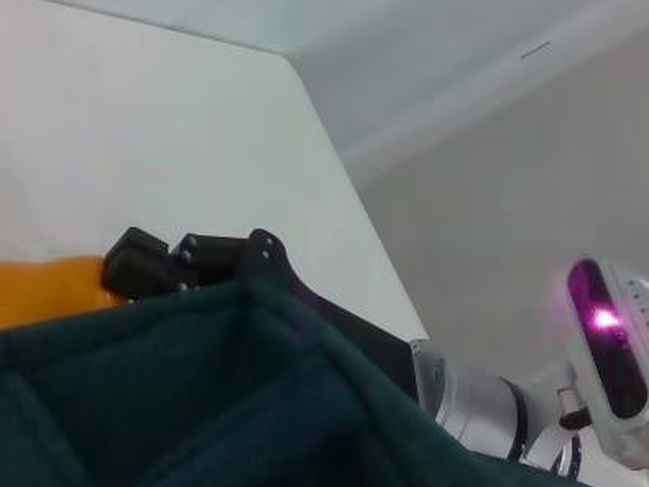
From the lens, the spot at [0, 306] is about 375 millimetres away.
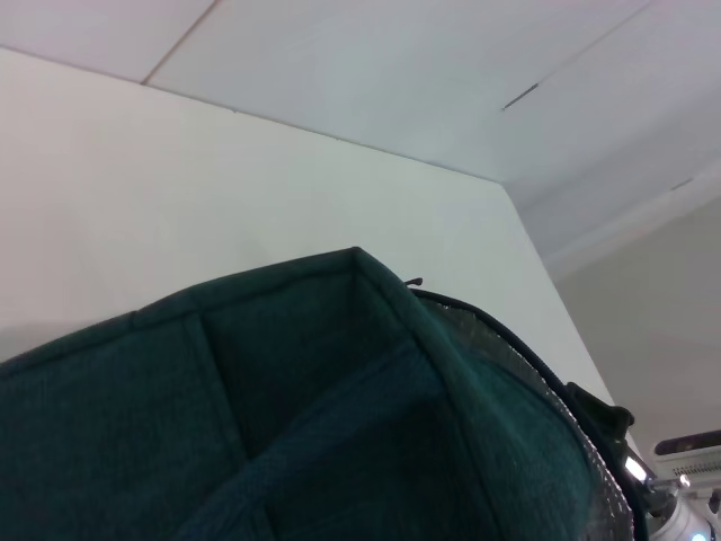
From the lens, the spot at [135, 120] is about 451 millimetres away.
